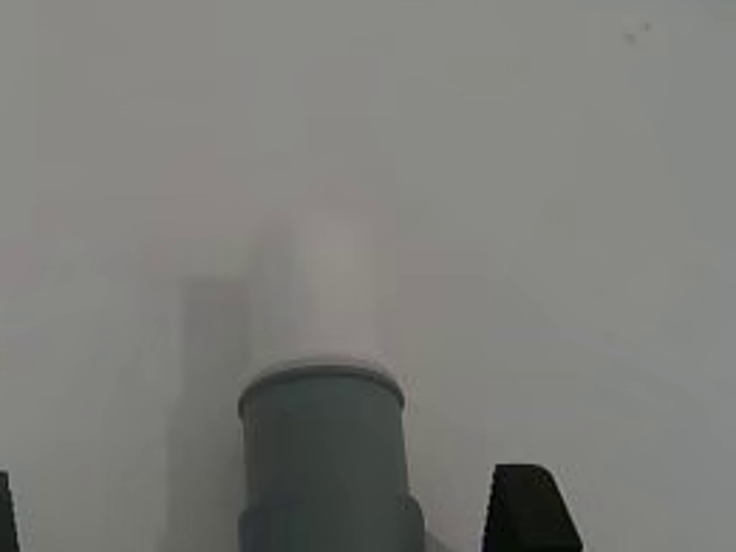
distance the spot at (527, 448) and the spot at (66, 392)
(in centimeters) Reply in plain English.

The direct distance between the spot at (527, 448) and the spot at (66, 392) works out to 7.8 cm.

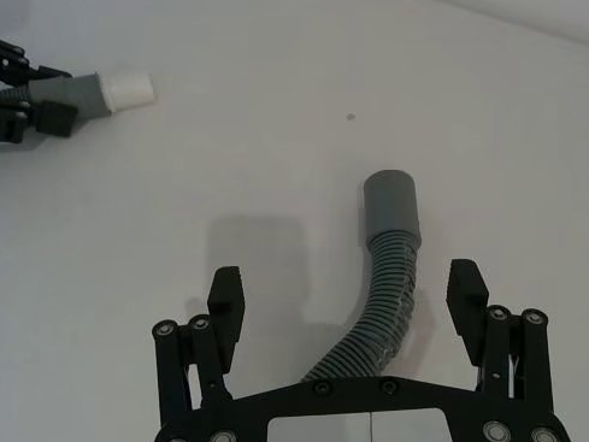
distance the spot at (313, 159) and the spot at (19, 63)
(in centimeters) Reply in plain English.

The direct distance between the spot at (313, 159) and the spot at (19, 63) works out to 16.7 cm.

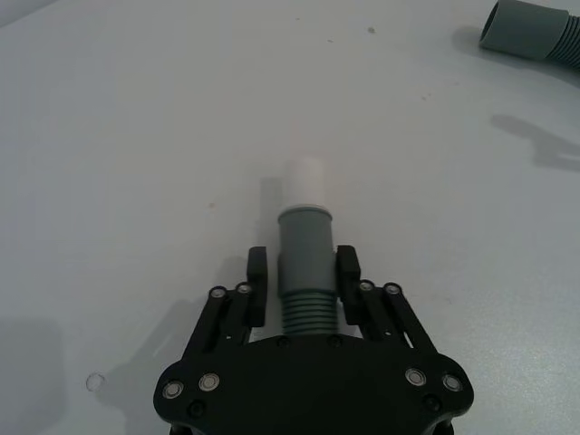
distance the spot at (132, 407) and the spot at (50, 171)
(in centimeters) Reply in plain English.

The direct distance between the spot at (132, 407) and the spot at (50, 171) works out to 12.3 cm.

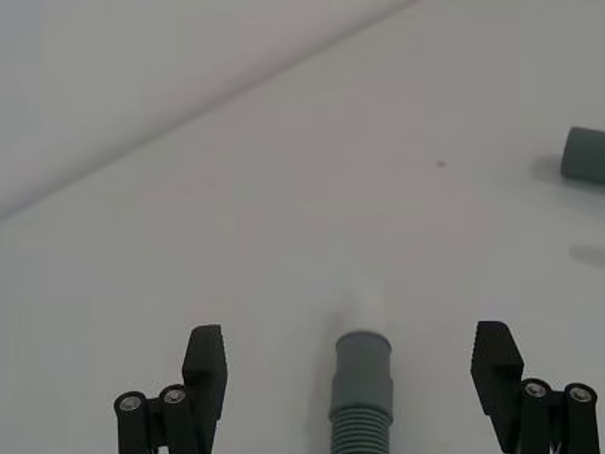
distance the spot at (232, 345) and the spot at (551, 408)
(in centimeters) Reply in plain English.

The direct distance between the spot at (232, 345) and the spot at (551, 408) works out to 15.7 cm.

